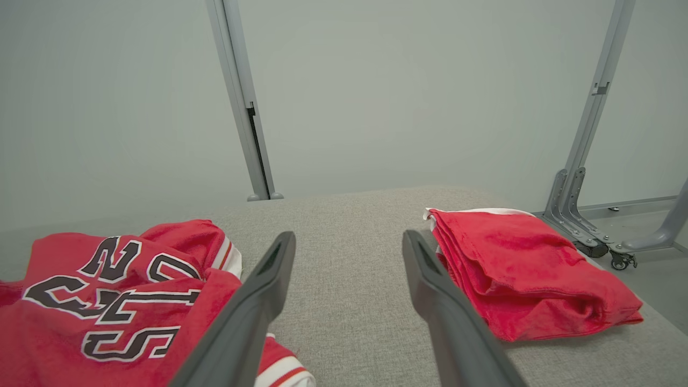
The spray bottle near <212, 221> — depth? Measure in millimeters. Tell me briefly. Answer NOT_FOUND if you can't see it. NOT_FOUND
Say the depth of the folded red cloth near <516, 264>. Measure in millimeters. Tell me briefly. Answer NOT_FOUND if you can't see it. Somewhere near 236 millimetres.
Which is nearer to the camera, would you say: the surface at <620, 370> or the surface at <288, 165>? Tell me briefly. It's the surface at <620, 370>.
